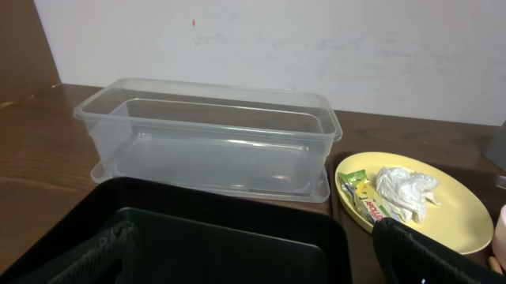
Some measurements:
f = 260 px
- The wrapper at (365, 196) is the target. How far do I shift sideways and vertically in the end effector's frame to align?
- 5.8 inches right / 5.5 inches down
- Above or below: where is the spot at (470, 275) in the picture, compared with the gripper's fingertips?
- below
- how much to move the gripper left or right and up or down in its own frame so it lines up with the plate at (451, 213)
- 10.3 inches right / 6.3 inches down
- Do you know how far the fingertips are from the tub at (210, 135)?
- around 8.4 inches
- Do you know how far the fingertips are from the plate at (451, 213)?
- around 14.2 inches
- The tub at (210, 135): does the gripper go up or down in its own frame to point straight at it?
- down
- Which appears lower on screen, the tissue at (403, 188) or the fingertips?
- the fingertips
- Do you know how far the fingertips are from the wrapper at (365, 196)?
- around 11.3 inches
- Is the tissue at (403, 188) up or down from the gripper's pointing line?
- down
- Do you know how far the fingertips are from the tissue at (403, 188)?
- around 11.5 inches
